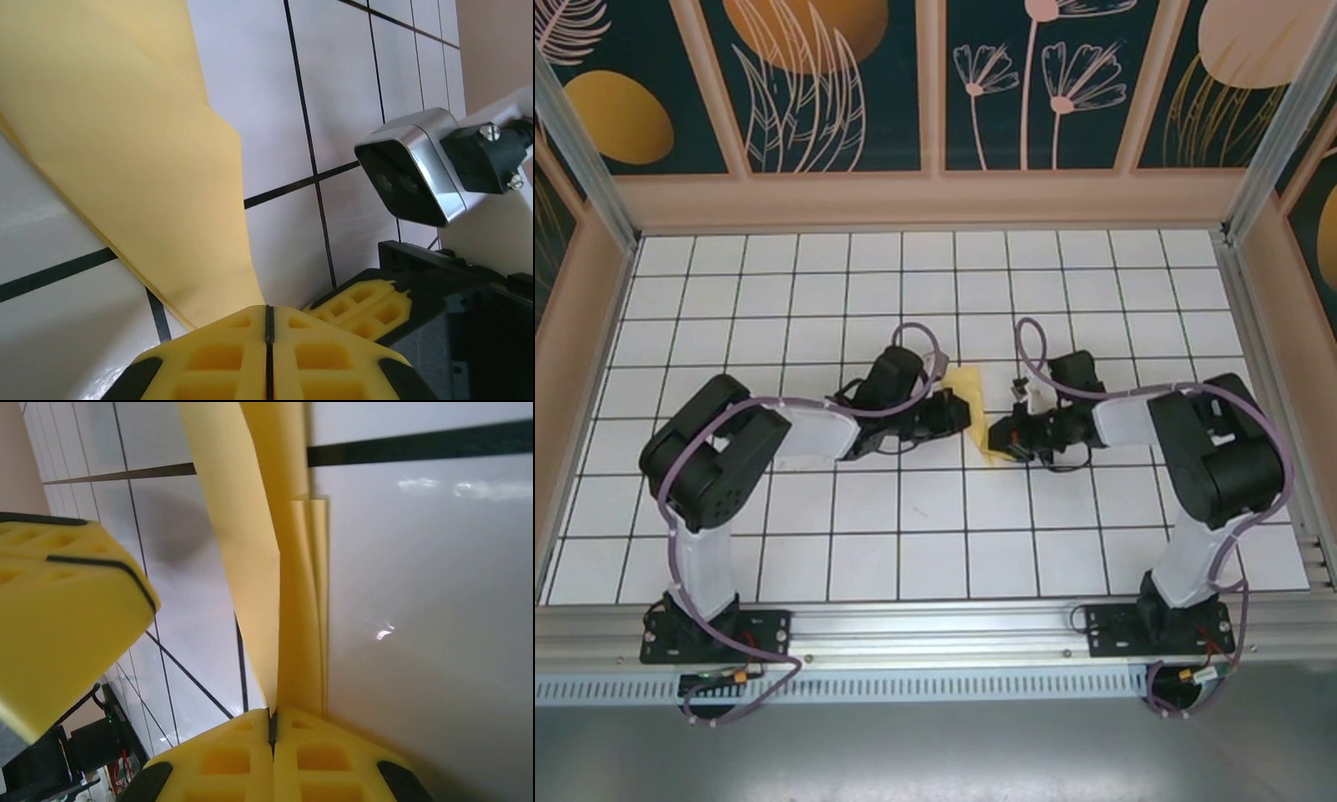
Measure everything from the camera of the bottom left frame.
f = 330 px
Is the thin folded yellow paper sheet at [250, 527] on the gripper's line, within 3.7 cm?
No.

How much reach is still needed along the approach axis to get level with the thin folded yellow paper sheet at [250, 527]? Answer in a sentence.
Ignoring sideways offset, the thin folded yellow paper sheet at [250, 527] is ahead of the fingertips along the approach axis by 0.021 m.

